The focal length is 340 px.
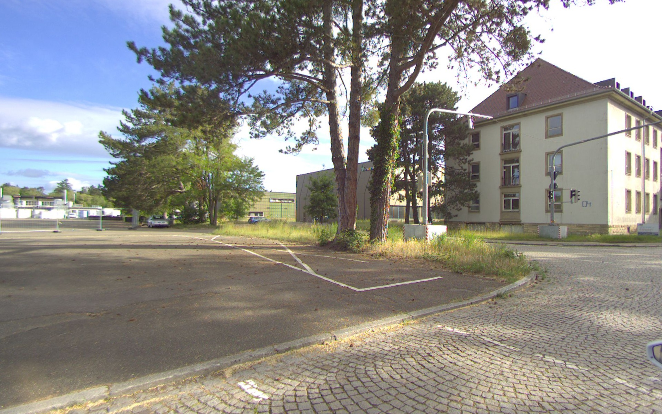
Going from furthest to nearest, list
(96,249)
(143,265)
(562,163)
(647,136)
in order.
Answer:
1. (647,136)
2. (562,163)
3. (96,249)
4. (143,265)

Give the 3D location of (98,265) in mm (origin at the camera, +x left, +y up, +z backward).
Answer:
(5737, -1324, -8298)

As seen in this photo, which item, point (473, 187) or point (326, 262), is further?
point (473, 187)

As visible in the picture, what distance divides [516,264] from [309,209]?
35.0 meters

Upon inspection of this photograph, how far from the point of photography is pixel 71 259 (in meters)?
8.96

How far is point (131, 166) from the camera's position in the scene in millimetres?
38691

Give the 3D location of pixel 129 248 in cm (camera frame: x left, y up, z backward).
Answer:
(677, -124, -1124)

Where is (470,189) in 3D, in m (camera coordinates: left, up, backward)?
(-14.49, 2.01, -35.90)

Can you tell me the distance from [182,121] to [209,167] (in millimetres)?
28053

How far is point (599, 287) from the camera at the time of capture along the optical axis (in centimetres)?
725

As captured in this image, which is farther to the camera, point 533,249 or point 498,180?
point 498,180

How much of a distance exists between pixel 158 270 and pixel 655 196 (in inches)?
2009

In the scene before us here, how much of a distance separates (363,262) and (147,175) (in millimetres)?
43459

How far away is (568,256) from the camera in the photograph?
13.0 meters

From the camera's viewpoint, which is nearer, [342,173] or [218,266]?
[218,266]

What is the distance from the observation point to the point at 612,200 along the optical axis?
30473 millimetres

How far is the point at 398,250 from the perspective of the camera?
37.4 ft

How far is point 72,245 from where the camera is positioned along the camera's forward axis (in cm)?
1156

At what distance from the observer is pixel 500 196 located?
121ft

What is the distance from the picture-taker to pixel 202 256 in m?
10.1

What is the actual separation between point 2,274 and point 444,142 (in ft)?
120

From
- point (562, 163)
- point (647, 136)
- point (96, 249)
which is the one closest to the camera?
point (96, 249)

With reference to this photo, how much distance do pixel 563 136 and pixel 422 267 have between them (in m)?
31.1
